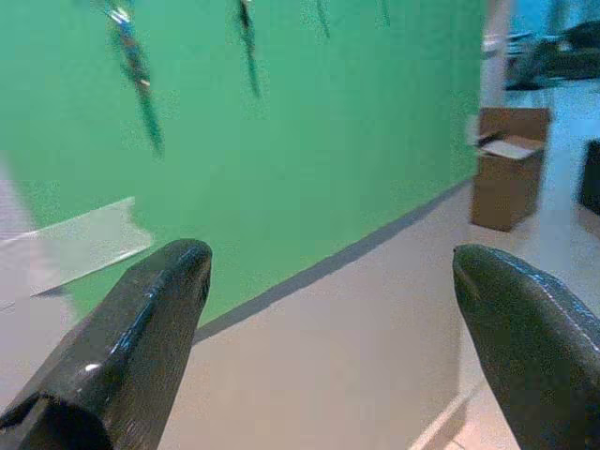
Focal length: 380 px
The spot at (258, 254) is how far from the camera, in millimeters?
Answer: 377mm or so.
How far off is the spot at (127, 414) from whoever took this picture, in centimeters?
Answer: It's roughly 6.1cm from the lens.
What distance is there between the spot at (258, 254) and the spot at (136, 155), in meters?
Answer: Somewhere around 0.150m.
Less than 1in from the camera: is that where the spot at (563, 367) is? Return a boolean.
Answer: false
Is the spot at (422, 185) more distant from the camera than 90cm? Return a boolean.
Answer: false
